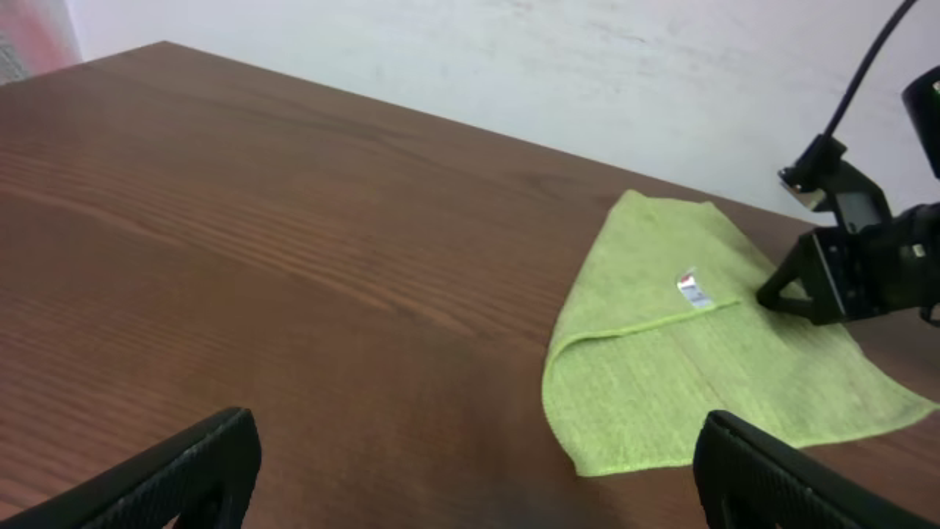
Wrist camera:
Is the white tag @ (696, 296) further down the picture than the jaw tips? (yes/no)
No.
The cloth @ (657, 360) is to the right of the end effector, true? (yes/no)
Yes
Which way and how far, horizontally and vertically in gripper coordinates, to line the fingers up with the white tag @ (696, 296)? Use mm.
Move the gripper 195 millimetres right and 134 millimetres down.
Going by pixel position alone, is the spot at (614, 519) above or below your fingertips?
In the shot, the spot at (614, 519) is below the fingertips.
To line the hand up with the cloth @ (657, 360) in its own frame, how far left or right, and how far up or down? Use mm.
In the tool frame, pointing the fingers straight at the cloth @ (657, 360) calls for a shift of 133 millimetres right and 140 millimetres down.
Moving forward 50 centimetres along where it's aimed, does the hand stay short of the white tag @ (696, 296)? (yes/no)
No
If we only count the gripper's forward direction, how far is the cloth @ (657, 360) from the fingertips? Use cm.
Roughly 20.8 centimetres ahead of the tips.
